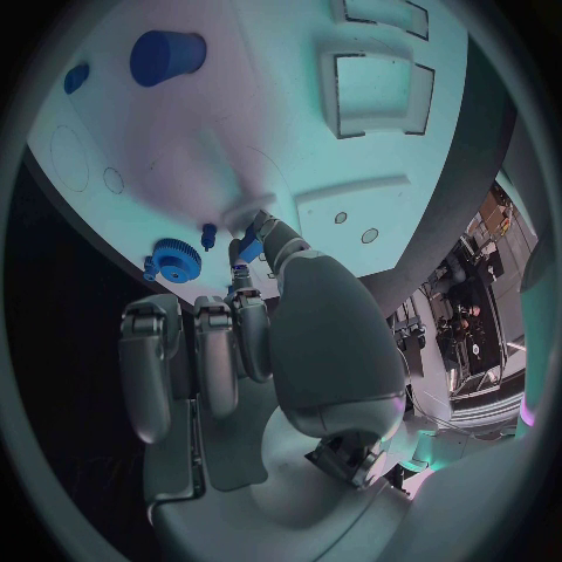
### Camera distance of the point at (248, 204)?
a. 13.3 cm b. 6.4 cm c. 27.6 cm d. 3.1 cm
a.

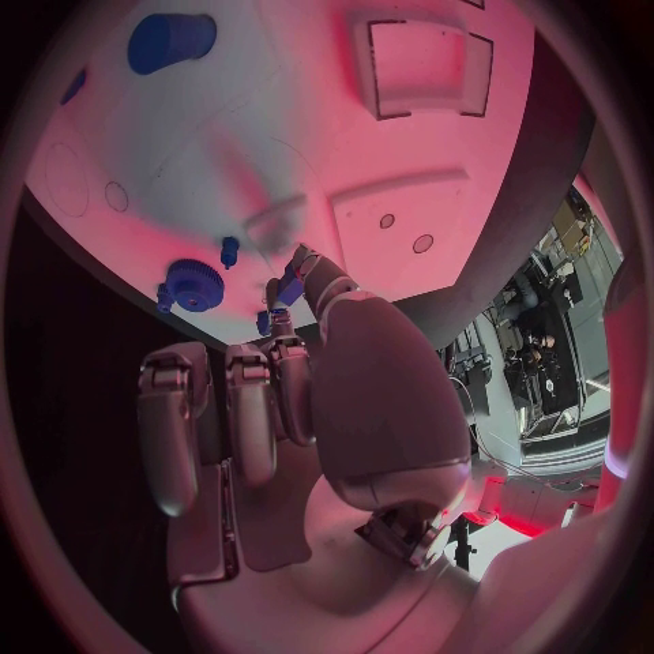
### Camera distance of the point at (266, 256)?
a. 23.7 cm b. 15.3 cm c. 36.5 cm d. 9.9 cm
b.

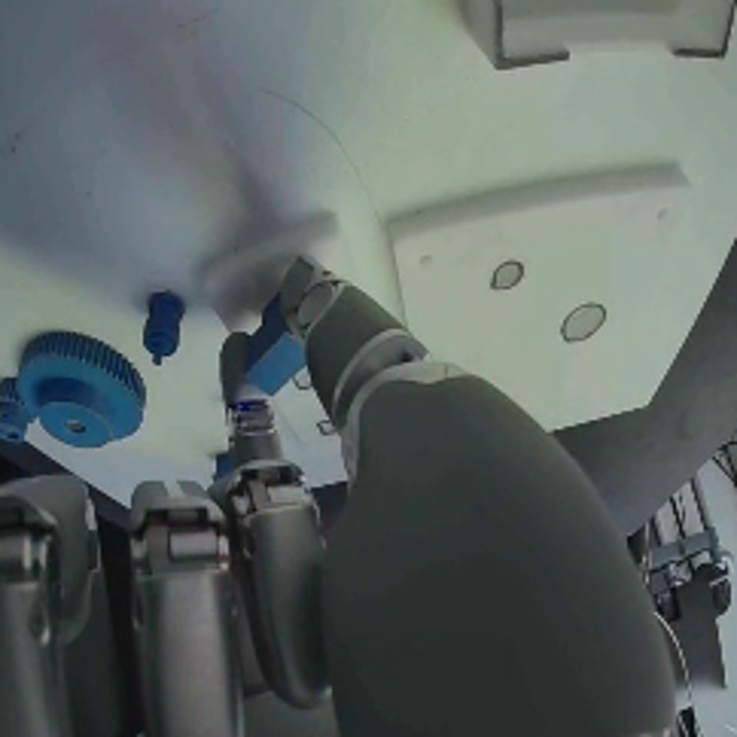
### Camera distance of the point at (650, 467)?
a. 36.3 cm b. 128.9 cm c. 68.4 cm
a.

